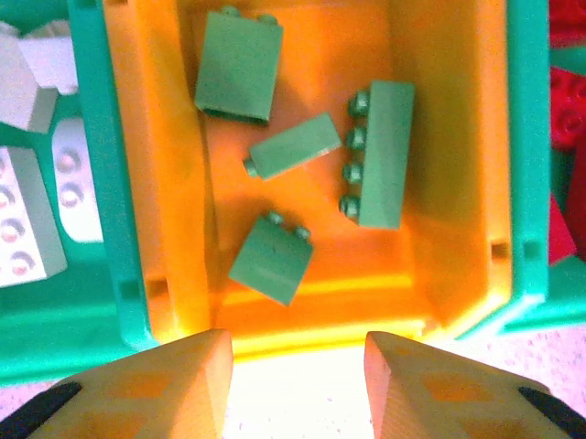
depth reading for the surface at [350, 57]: 7.0 in.
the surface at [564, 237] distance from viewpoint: 6.4 in.
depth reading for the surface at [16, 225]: 6.5 in.
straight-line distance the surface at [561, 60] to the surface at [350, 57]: 4.3 in.
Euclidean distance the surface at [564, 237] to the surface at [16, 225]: 10.1 in.
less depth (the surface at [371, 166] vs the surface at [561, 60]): The surface at [371, 166].
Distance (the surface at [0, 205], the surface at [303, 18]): 6.6 in.
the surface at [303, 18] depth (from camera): 6.9 in.
